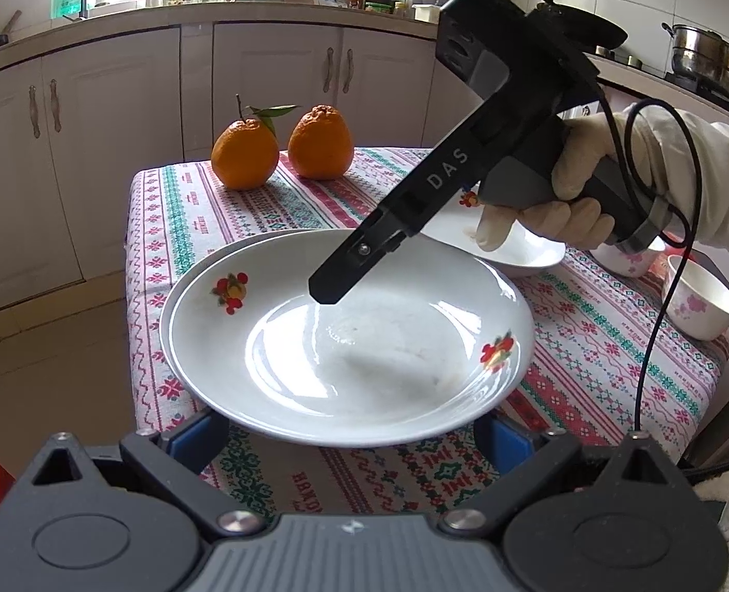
Give a pixel on a deep white plate, and its distance along the optical axis in inches. Answer: (352, 341), 7.3 inches
Taking the surface at (223, 543) as the closer one, how much farther is the table near (616, 362)? Tell me briefly. Answer: Roughly 8.3 inches.
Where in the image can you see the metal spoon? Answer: I can't find the metal spoon in this picture.
